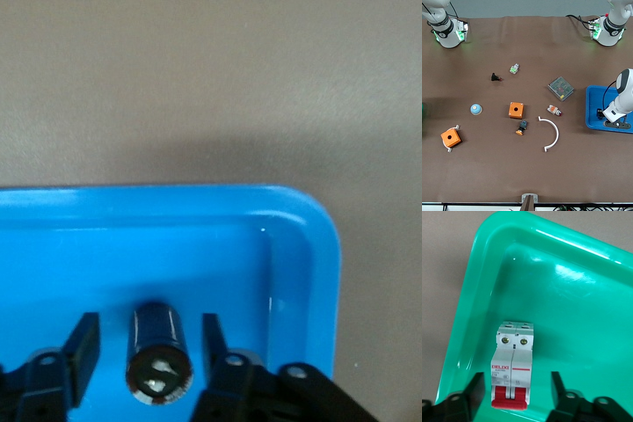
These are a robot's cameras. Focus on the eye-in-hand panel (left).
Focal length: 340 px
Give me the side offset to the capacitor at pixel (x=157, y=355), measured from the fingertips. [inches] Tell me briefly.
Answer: From here, 0.2 in right.
